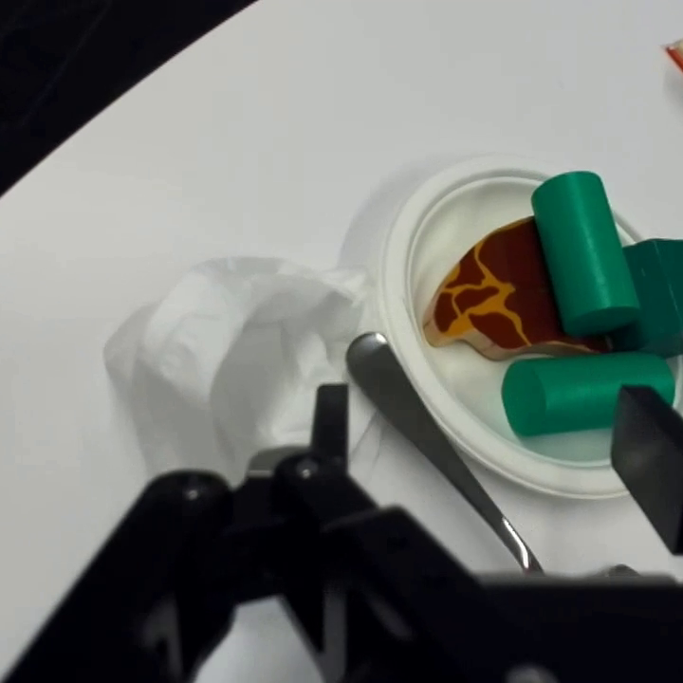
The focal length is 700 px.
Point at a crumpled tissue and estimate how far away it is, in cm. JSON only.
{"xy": [234, 360], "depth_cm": 17.5}
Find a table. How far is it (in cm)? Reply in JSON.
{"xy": [54, 312], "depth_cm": 23.0}
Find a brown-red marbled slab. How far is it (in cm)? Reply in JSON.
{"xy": [490, 294], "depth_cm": 27.4}
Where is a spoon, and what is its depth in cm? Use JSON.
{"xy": [420, 422], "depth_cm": 24.7}
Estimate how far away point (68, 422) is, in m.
0.22
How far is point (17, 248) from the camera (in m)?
0.23
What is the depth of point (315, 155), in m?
0.29
